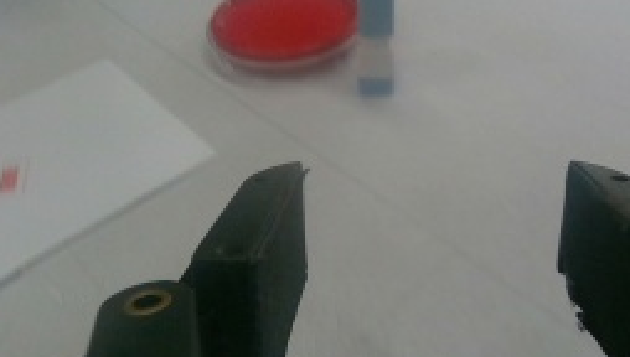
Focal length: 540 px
direct distance the spot at (78, 219)–the spot at (122, 117) (cm) = 5.9
nearest pick (the spot at (221, 306), the spot at (48, 65)) = spot at (221, 306)
measured depth of the spot at (65, 130) (cm) = 25.4
spatial distance the spot at (48, 65) to the spot at (221, 306) (cm) = 26.5
the spot at (65, 130) to the spot at (192, 199) dist (cm) = 8.0
nearer of the spot at (192, 199) and the spot at (442, 68) = spot at (192, 199)
the spot at (78, 219) camera range (cm) = 21.5
